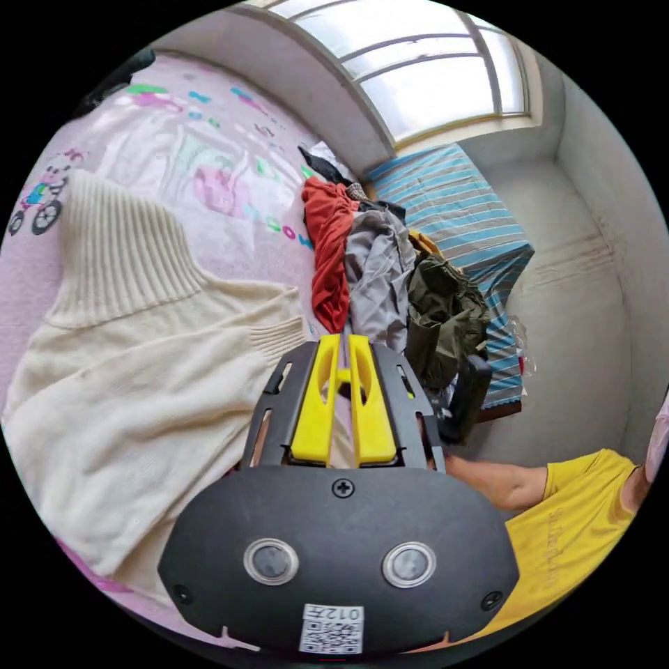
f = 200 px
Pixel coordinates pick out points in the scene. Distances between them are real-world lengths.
how far pixel column 193, row 450 from pixel column 380, row 218
Use a full sentence.

distance from pixel column 193, row 450 to pixel column 380, row 218 is roughly 77.6 centimetres

Is pixel column 468, row 343 less than 60 centimetres out from the lens? Answer yes or no.

no

Measure how far pixel column 192, row 403 and pixel column 193, row 391 are from each other. Use a full sentence.

Measured in 3D, the distance from pixel column 192, row 403 to pixel column 193, row 391 is 1.4 centimetres.

Measure the straight-line distance from pixel column 453, row 322 to pixel column 468, row 343. Use a full sentence.

The distance of pixel column 453, row 322 from pixel column 468, row 343 is about 24.1 centimetres.

